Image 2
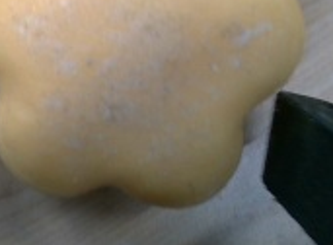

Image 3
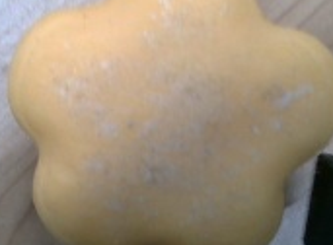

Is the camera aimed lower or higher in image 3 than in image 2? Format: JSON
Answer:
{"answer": "higher"}
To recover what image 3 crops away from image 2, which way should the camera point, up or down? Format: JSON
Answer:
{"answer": "down"}
